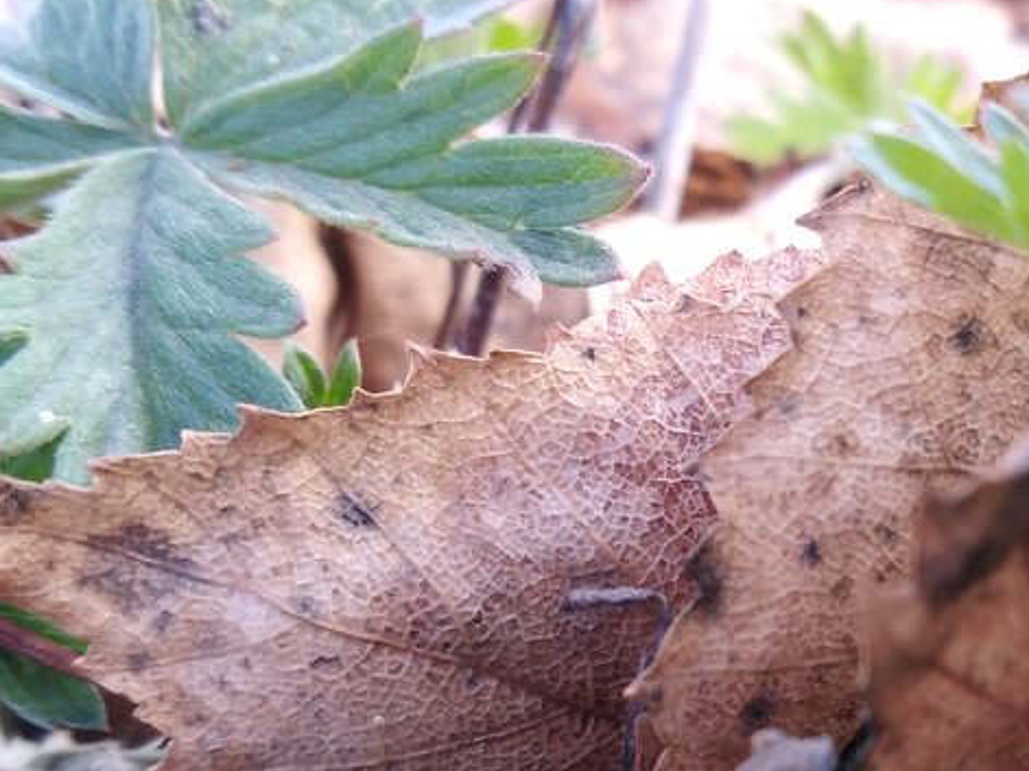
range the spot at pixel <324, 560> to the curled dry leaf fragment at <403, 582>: 0.3 cm
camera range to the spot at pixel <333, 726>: 9.7 cm
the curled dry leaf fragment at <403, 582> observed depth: 9.8 cm
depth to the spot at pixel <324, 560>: 9.7 cm
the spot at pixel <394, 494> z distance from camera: 9.7 cm
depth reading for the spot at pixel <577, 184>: 10.8 cm
